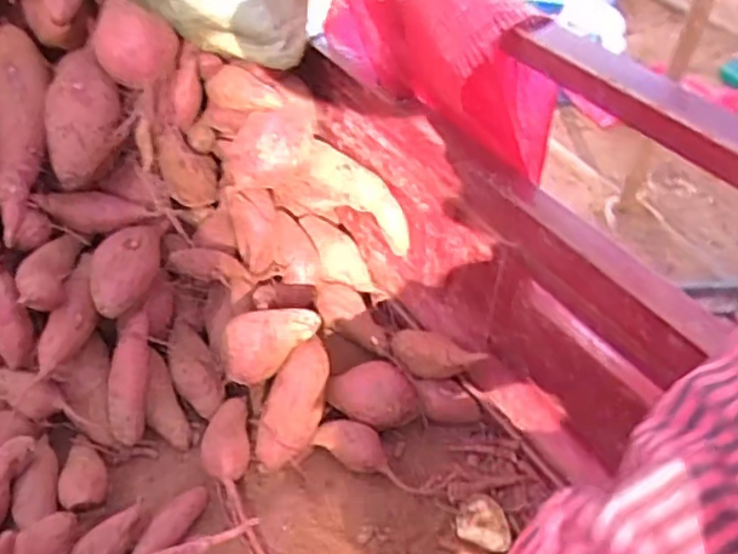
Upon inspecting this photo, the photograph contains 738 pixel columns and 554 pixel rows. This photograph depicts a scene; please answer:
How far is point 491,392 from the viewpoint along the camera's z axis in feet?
2.756

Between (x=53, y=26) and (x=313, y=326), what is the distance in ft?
1.427

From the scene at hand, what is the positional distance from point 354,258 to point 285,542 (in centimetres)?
38.8

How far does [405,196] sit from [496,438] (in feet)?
0.972

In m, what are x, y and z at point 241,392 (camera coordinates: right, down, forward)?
(-0.149, 0.134, 0.845)

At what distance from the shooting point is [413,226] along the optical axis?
34.78 inches

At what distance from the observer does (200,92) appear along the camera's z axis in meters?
0.835

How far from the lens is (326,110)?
98.6 centimetres

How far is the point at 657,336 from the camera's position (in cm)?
58.9

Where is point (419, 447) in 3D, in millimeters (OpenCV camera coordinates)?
(56, 191, 822)

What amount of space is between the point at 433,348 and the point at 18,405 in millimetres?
452

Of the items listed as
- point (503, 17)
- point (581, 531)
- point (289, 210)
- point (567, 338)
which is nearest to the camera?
point (581, 531)

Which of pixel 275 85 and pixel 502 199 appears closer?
pixel 502 199

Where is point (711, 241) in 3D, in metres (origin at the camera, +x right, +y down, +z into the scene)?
(0.997, -0.104, 2.173)

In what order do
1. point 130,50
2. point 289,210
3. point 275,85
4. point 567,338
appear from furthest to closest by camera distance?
point 289,210
point 275,85
point 130,50
point 567,338

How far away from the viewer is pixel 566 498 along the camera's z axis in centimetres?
45.2

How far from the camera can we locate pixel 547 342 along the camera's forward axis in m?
0.749

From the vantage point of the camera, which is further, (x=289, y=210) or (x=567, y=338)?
(x=289, y=210)

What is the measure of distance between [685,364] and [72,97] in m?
0.646

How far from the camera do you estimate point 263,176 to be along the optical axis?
895mm

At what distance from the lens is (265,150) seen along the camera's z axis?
0.868 m

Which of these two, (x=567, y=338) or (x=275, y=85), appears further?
(x=275, y=85)

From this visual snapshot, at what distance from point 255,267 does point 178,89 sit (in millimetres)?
242
